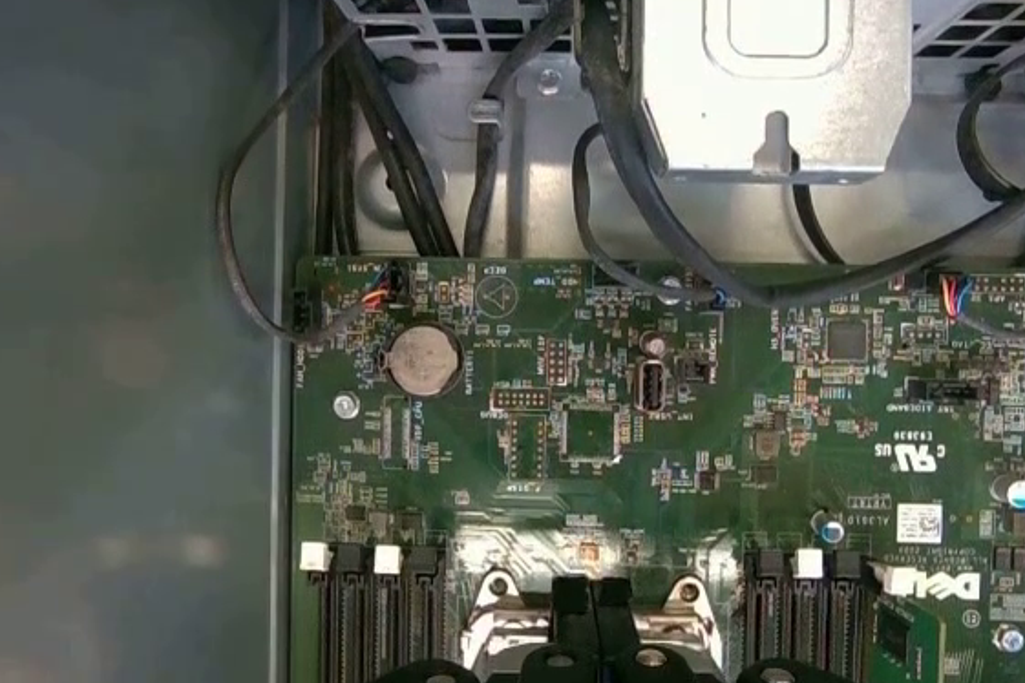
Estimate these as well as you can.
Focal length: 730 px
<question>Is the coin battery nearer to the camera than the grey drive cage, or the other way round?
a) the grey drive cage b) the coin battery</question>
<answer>a</answer>
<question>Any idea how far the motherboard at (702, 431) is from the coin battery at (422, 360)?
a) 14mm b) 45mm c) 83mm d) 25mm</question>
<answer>c</answer>
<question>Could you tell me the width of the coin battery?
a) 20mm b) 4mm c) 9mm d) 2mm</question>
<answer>a</answer>
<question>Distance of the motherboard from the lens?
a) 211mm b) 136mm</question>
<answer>a</answer>
